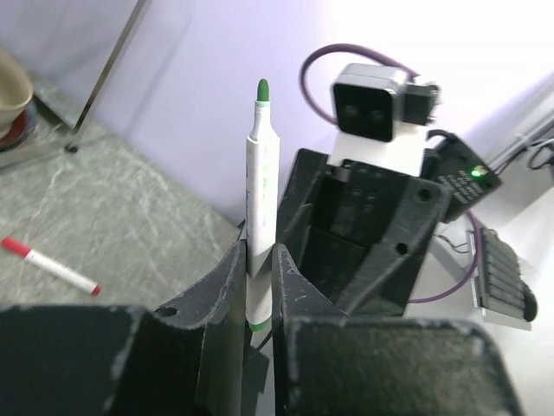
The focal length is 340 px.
| camera-to-spot at pixel (515, 113) distance | 27 inches |
| the spot at pixel (160, 35)-the spot at pixel (54, 200) closer to camera | the spot at pixel (54, 200) |
| the spot at pixel (166, 279) camera depth | 21 inches |
| Distance (the spot at pixel (54, 200), the spot at pixel (160, 35)) | 16 inches |
